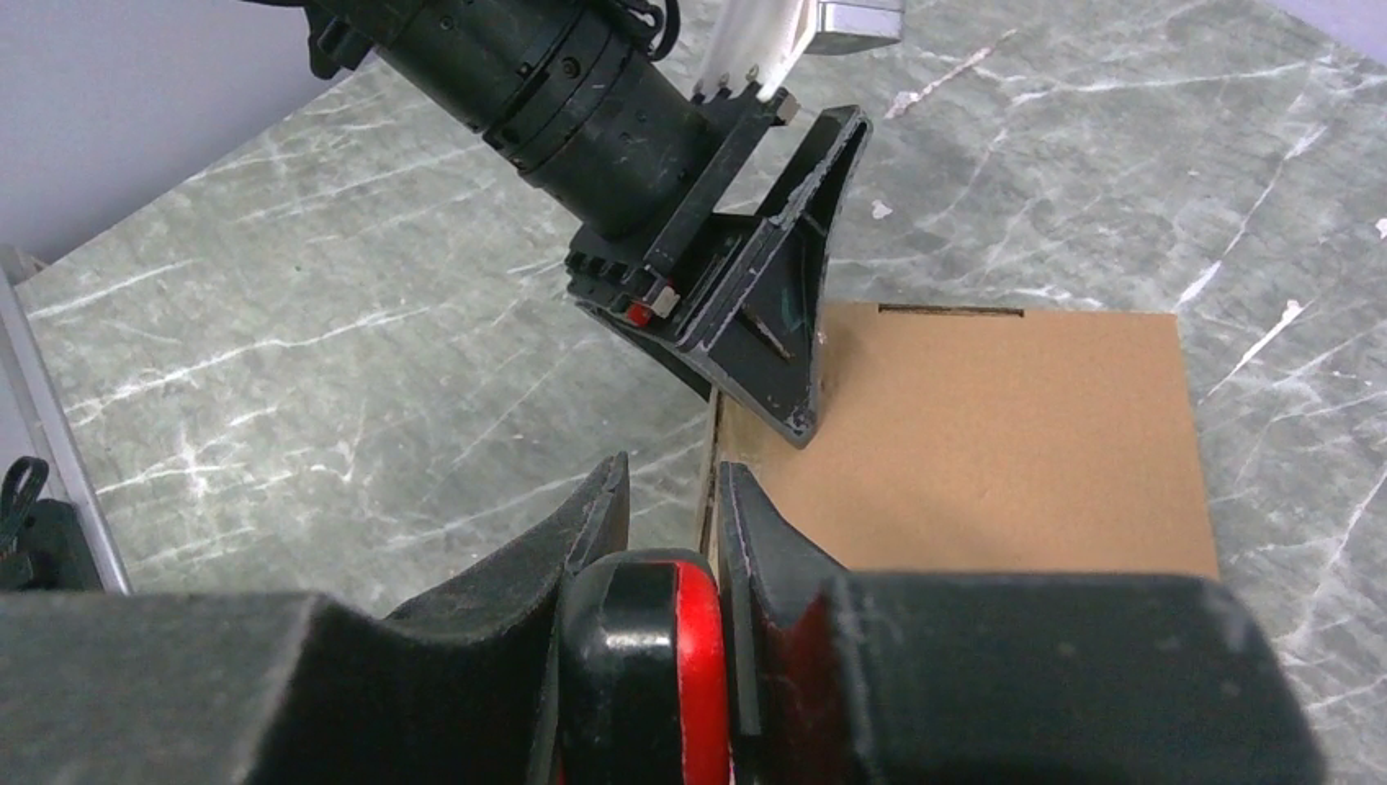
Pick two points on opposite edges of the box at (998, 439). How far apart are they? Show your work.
True size ~ 18.6 cm
Endpoints: (711, 434), (1197, 443)
Apparent size = sqrt((1197 - 711)**2 + (443 - 434)**2) = 486 px
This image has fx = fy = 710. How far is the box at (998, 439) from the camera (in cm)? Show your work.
Distance = focal length * true size / apparent size = 710 * 18.6 / 486 = 27.2 cm
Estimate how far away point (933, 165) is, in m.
0.401
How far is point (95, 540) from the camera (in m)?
0.370
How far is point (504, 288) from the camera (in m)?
0.402
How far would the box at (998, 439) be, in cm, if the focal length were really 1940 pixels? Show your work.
Distance = focal length * true size / apparent size = 1940 * 18.6 / 486 = 74.2 cm
